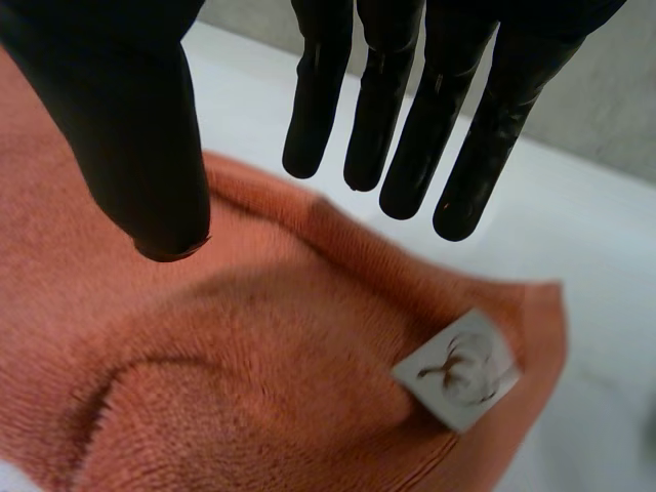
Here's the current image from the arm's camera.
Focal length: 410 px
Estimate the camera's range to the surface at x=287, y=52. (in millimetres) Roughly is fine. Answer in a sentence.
I'd estimate 641 mm.
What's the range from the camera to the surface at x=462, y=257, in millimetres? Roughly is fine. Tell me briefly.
Maybe 257 mm.
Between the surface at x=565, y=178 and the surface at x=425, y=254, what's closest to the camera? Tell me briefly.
Looks like the surface at x=425, y=254.
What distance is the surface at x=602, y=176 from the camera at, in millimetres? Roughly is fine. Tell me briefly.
458 mm, roughly.
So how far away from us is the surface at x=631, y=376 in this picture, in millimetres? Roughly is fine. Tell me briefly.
Around 199 mm.
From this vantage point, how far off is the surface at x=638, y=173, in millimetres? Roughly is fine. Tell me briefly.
Approximately 471 mm.
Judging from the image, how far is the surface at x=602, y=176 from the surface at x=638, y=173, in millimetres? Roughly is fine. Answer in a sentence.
I get 53 mm.
